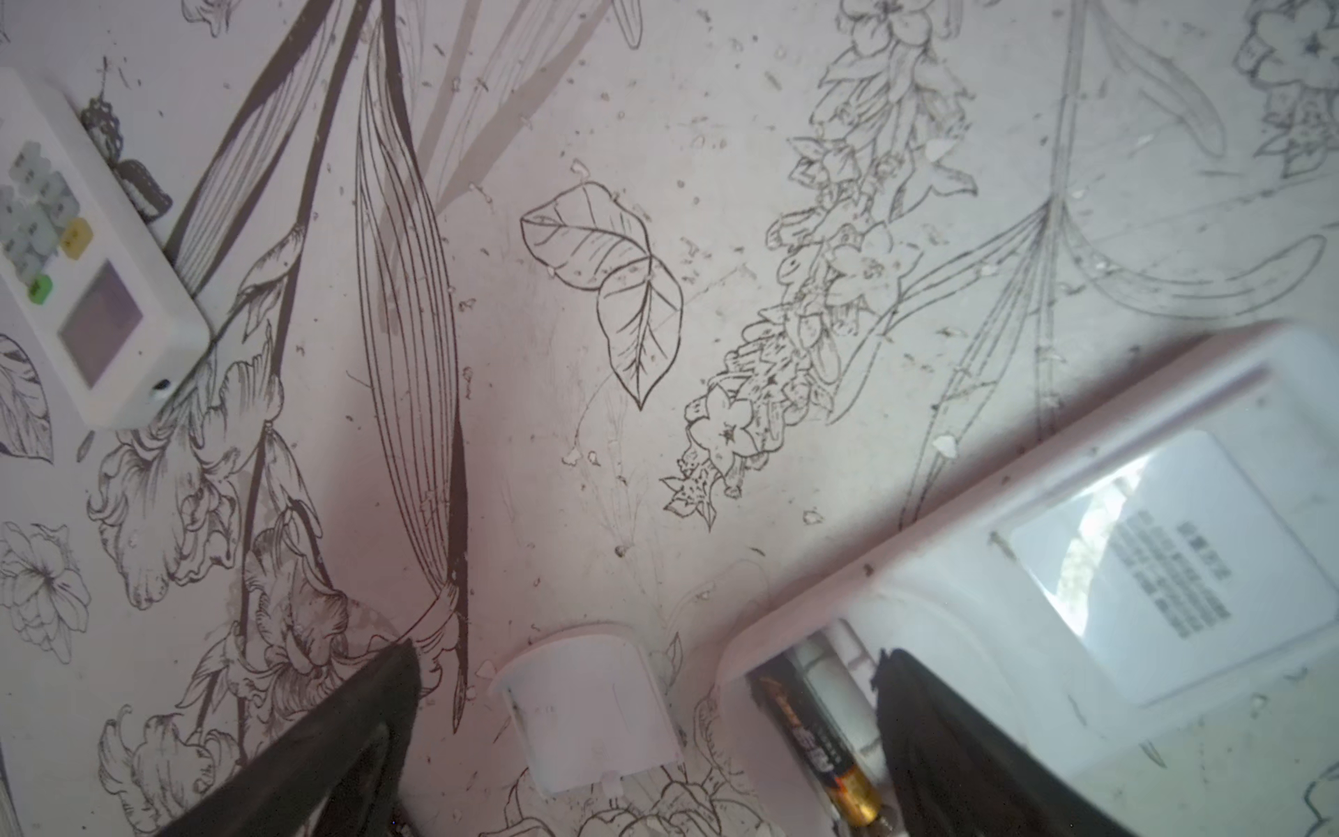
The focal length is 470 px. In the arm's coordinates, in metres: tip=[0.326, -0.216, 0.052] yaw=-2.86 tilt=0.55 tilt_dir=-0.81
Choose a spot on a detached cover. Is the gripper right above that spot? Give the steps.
Detached cover: at (590, 713)
Where the gripper would land: (679, 599)
Offset right in the picture ≈ -0.026 m
Offset up in the picture ≈ -0.033 m
Picture right, in the arm's axes = (cos(yaw), sin(yaw)) = (cos(-2.86), sin(-2.86)) = (-0.961, -0.278)
Picture up, in the arm's axes = (-sin(yaw), cos(yaw)) = (0.278, -0.961)
Move = offset right * picture right + offset up * picture up = -0.026 * (-0.961, -0.278) + (-0.033) * (0.278, -0.961) = (0.016, 0.039) m
Goal = tip + move = (0.326, -0.216) + (0.016, 0.039) = (0.342, -0.177) m
Length of the move = sqrt(0.016^2 + 0.039^2) = 0.042 m
Lined up (within 0.02 m)? 0.042 >= 0.02, so no
